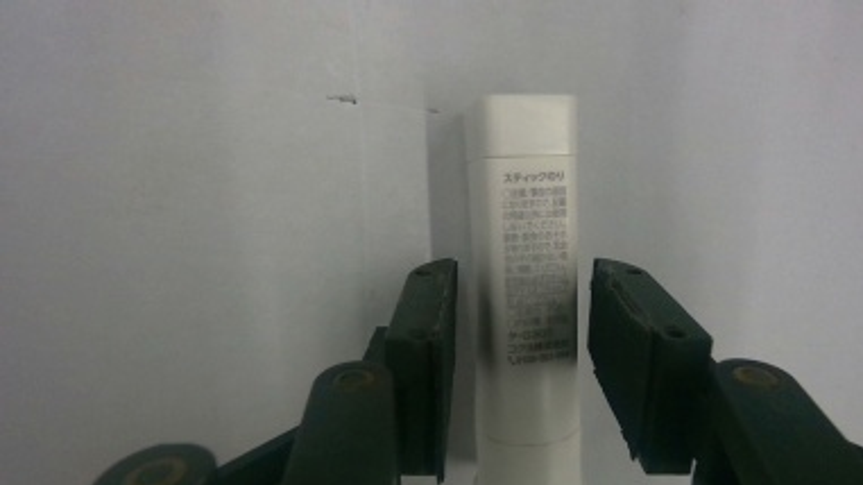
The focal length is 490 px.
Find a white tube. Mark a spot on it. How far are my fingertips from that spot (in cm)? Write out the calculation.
Where the fingertips would meet: at (517, 309), depth: about 11.2 cm
White tube: at (522, 125), depth: about 9.2 cm
Ahead = object depth - fingertip depth = 9.2 - 11.2 = -2.0 cm
Right of the fingertips: about -0.1 cm
Down from the fingertips: about -3.6 cm
Total distance = sqrt(ahead^2 + right^2 + down^2) = sqrt((-2.0)^2 + (-0.1)^2 + (-3.6)^2) = 4.1 cm
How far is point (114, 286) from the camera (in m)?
0.10
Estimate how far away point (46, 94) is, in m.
0.09
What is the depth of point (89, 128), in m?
0.09
